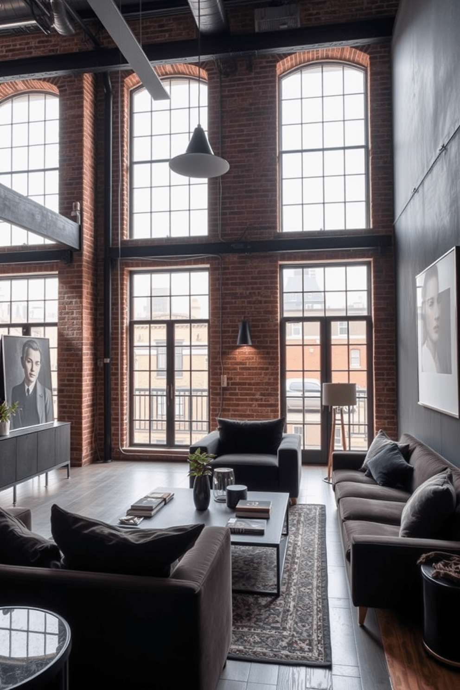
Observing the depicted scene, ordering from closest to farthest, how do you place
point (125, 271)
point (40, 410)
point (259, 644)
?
point (259, 644)
point (40, 410)
point (125, 271)

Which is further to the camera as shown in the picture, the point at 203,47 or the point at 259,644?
the point at 203,47

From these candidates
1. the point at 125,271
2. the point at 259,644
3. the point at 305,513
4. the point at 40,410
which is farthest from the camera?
the point at 125,271

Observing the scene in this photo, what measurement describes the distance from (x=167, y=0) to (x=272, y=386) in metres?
5.73

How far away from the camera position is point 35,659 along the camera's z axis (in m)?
1.51

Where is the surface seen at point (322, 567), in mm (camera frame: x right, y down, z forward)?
(688, 1649, 3623)

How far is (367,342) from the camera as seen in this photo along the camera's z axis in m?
7.09

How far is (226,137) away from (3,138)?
3.78 metres

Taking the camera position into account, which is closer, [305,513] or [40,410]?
[305,513]

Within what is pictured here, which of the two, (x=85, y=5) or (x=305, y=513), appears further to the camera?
(x=85, y=5)

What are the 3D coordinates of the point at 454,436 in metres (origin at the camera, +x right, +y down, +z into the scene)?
(1.71, 0.70, 3.73)

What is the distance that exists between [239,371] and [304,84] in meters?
4.46

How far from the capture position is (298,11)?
6762 mm

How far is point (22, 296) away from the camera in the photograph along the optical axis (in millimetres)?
7883

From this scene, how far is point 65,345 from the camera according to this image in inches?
288

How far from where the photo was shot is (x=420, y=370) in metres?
4.86

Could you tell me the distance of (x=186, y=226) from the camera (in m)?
7.66

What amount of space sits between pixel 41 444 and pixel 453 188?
16.9 ft

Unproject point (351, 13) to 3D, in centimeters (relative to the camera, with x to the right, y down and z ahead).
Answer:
(172, -469, 692)

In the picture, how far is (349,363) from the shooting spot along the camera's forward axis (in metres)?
7.13

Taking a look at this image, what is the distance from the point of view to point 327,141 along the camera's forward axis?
7344 millimetres

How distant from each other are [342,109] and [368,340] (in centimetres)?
347

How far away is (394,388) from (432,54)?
13.3 ft
